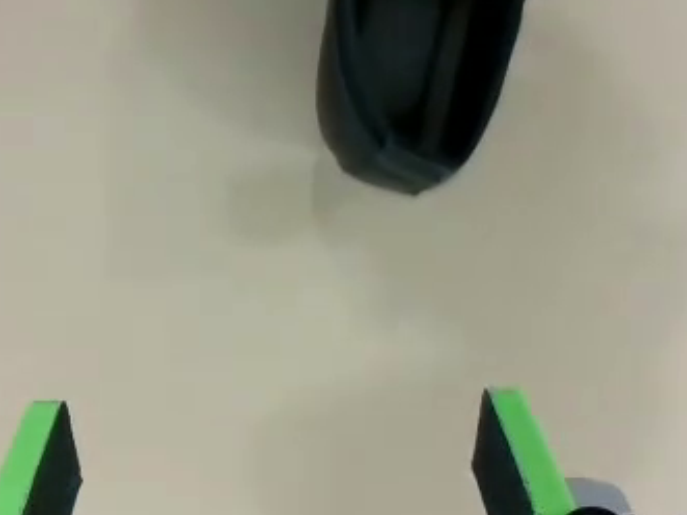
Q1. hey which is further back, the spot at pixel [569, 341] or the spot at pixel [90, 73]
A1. spot at pixel [569, 341]

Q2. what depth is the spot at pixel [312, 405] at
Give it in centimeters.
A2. 38.4

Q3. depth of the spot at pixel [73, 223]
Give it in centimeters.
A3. 35.1

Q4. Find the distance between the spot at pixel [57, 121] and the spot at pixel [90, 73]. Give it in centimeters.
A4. 2.9

